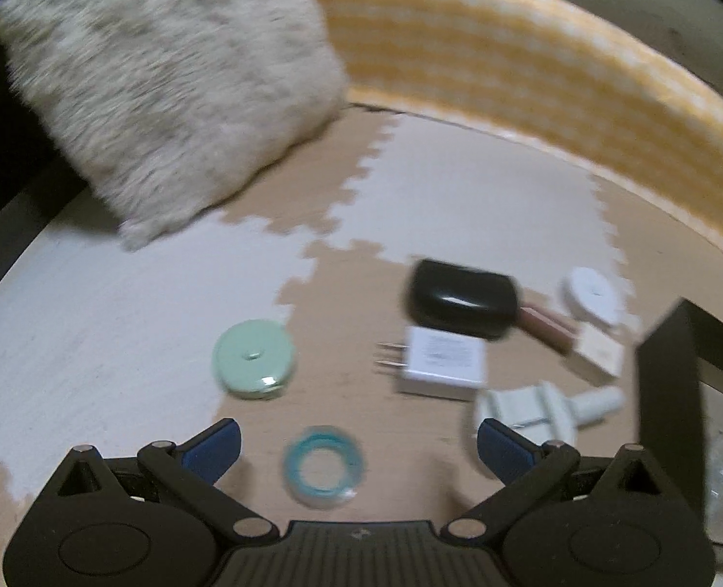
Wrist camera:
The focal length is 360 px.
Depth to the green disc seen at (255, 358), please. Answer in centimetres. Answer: 20.3 cm
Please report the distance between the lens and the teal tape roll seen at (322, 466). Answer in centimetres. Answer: 17.5 cm
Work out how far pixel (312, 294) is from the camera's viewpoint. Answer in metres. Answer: 0.251 m
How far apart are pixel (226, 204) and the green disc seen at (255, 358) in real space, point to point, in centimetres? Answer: 17.6 cm
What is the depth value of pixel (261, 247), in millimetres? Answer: 279 mm
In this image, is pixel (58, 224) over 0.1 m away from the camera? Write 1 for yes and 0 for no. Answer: 1
